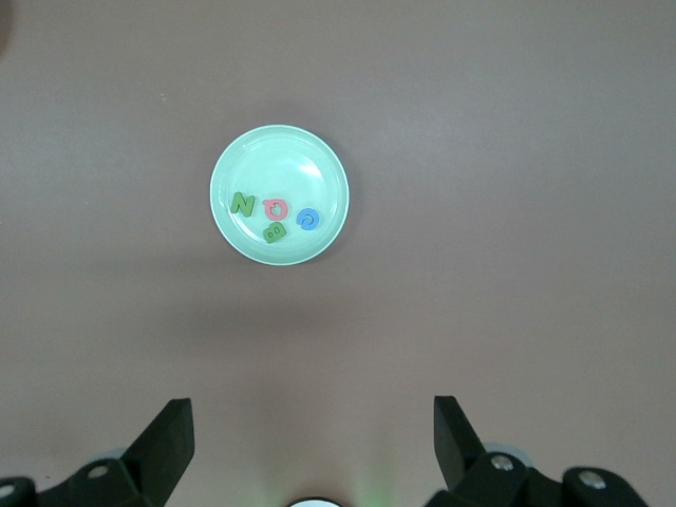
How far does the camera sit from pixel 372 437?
66.7 centimetres

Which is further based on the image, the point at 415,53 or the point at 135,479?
the point at 415,53

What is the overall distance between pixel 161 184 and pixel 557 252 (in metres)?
0.602

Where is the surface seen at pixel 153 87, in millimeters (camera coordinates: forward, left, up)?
(585, 269, 242)

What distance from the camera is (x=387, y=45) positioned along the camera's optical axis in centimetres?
56.9

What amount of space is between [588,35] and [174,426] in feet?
2.251

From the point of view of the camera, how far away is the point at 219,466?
68.2 cm

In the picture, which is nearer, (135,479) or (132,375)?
(135,479)

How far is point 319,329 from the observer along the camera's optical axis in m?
0.639

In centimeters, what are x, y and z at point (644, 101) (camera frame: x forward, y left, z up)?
(57.2, -43.0, 21.7)

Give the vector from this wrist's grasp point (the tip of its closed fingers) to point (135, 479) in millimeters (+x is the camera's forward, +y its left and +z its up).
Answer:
(-53, 45, -2)

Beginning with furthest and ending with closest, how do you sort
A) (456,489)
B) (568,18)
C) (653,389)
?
(653,389) → (568,18) → (456,489)

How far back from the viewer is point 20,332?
65.2 centimetres

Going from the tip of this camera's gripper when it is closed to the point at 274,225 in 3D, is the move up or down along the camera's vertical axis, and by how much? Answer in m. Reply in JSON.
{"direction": "up", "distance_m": 0.104}

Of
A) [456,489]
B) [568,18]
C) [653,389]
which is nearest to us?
[456,489]

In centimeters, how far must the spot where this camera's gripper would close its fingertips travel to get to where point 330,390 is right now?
51.6

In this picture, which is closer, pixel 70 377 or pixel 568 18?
pixel 568 18

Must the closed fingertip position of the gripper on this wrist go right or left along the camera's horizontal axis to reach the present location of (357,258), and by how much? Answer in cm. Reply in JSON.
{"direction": "right", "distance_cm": 3.7}

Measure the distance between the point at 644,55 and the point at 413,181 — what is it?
14.15 inches

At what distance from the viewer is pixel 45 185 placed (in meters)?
0.612

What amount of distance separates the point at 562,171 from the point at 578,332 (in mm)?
249

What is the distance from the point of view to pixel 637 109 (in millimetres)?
574

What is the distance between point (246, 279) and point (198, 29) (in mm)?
365

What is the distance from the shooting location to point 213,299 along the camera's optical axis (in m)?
0.635

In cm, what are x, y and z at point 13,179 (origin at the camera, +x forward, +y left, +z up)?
(61.2, 49.4, 11.5)

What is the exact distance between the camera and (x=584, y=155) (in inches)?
23.07

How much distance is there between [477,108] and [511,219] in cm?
16.8
